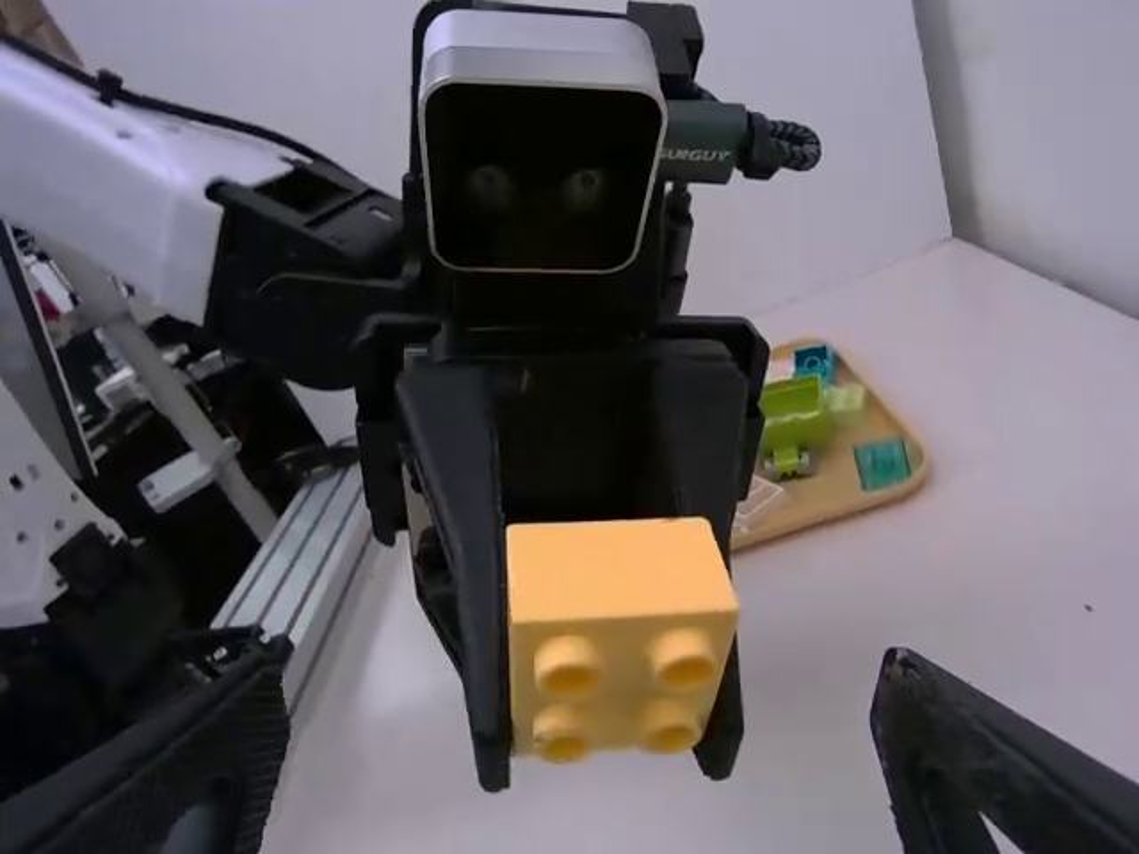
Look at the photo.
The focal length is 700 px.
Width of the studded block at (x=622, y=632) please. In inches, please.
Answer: 1.2 inches.
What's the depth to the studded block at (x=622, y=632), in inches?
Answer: 3.8 inches.
